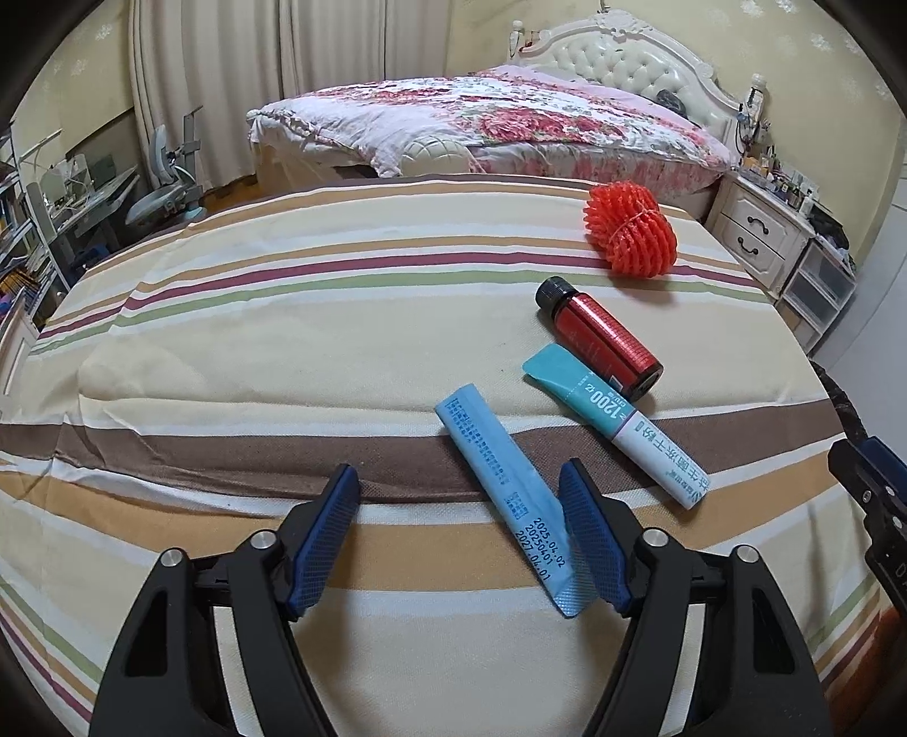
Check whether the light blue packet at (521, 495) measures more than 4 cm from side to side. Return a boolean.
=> false
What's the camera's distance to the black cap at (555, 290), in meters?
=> 0.161 m
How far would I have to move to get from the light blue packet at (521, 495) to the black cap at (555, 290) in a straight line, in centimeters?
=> 10.0 cm
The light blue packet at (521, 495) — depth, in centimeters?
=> 10.9 cm
